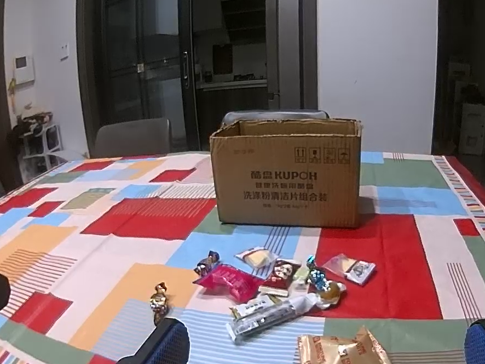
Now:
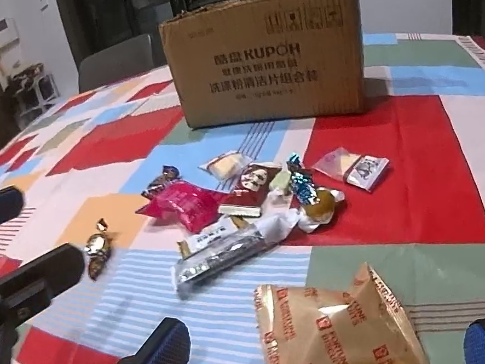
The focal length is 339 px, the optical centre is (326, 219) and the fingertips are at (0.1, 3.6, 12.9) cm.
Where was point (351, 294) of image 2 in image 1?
[357, 339]
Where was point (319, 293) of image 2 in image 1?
[339, 338]
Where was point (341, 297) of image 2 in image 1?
[352, 340]
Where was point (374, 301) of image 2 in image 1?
[369, 345]
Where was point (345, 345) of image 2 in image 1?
out of view
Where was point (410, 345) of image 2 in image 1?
out of view
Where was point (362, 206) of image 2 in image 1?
[357, 295]
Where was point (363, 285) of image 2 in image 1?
[363, 336]
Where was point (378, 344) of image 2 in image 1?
out of view
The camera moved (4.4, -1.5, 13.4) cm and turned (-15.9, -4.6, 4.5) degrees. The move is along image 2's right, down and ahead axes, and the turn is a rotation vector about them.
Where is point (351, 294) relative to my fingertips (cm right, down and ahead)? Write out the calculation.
In image 1: (357, 339)
Lens distortion: too large to triangulate
Depth by eye ≈ 16.3 cm
Right of the camera = (x − centre x) × depth / focal length = (351 − 326) × 16.3 / 339 = 1.2 cm
Down from the camera = (y − centre y) × depth / focal length = (294 − 219) × 16.3 / 339 = 3.6 cm
From the fingertips = (right, down, depth) − fingertips = (1.2, 3.6, 16.3) − (0.1, 3.6, 12.9) = (1.1, 0.0, 3.4) cm
Between the fingers? no
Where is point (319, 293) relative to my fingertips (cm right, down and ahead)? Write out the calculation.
In image 1: (339, 338)
Lens distortion: too large to triangulate
Depth by eye ≈ 16.7 cm
Right of the camera = (x − centre x) × depth / focal length = (319 − 326) × 16.7 / 339 = -0.3 cm
Down from the camera = (y − centre y) × depth / focal length = (293 − 219) × 16.7 / 339 = 3.6 cm
From the fingertips = (right, down, depth) − fingertips = (-0.3, 3.6, 16.7) − (0.1, 3.6, 12.9) = (-0.4, 0.0, 3.8) cm
Between the fingers? no
